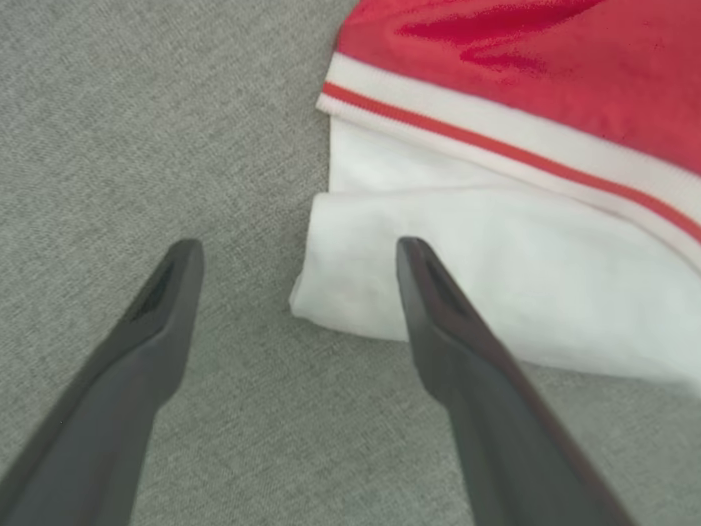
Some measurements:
The range from the camera to the point at (186, 197) is 14.1 centimeters.
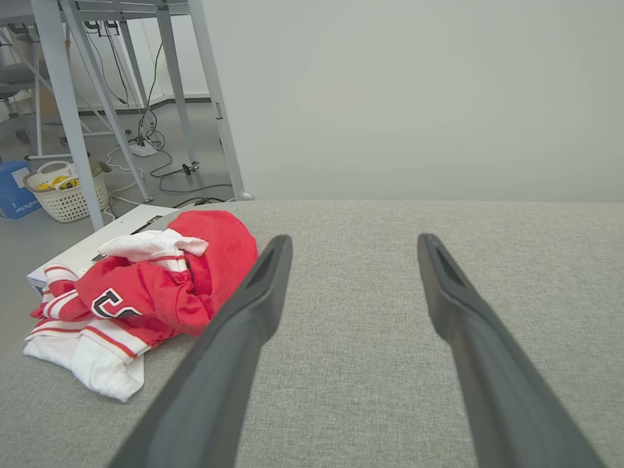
The range from the camera to the wall at (478, 97) is 53.9 centimeters.
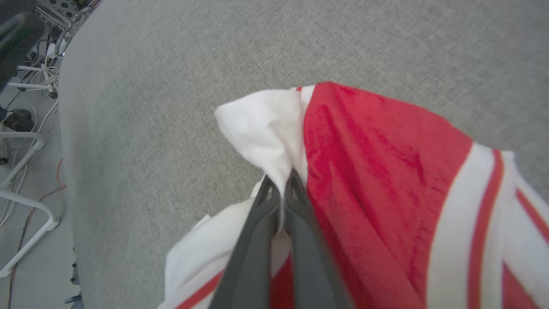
The range from the camera to the garment at (377, 146) is 8.3 centimeters.
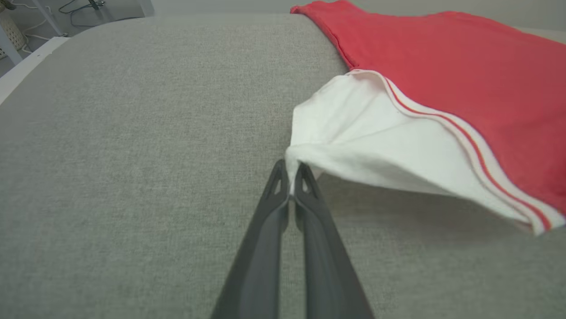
The range from the camera to the grey fabric-covered table at (130, 132) is 17.3 centimeters.
